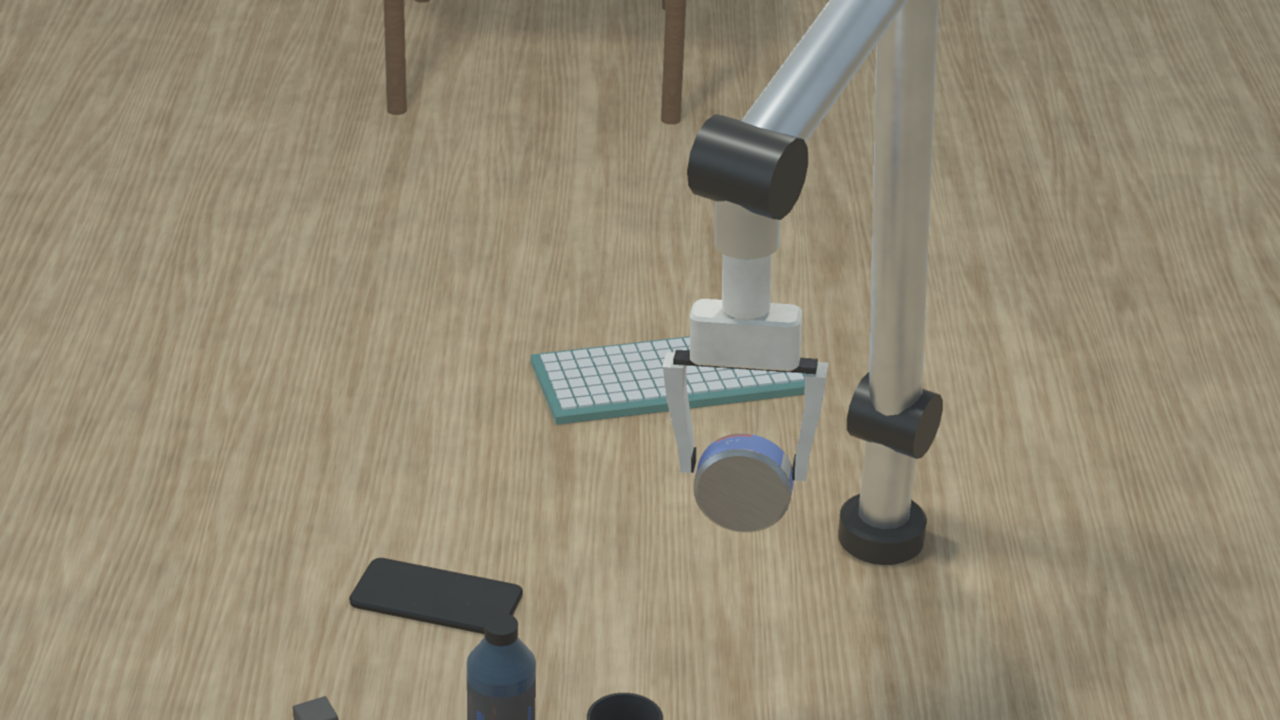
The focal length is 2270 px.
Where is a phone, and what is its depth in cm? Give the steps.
Pixel: (433, 595)
Opposite edges: (359, 581), (513, 611)
Span in pixels = sqrt((513 - 359)^2 + (611 - 581)^2) = 157 px
Physical span: about 16.0 cm
Distance = focal length * physical span / span in pixels = 2270 * 16.0 / 157 = 231.3 cm
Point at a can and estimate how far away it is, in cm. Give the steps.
Pixel: (743, 483)
Opposite edges: (696, 471), (791, 494)
Span in pixels = sqrt((791 - 696)^2 + (494 - 471)^2) = 98 px
Physical span: about 8.4 cm
Distance = focal length * physical span / span in pixels = 2270 * 8.4 / 98 = 194.6 cm
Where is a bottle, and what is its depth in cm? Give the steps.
Pixel: (501, 674)
Opposite edges: (467, 666), (535, 666)
Span in pixels = 535 - 467 = 68 px
Physical span: about 6.0 cm
Distance = focal length * physical span / span in pixels = 2270 * 6.0 / 68 = 200.3 cm
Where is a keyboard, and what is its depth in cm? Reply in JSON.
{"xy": [640, 381], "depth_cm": 256.8}
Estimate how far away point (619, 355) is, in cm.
261.2
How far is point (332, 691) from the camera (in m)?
2.136
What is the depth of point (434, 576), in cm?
227.3
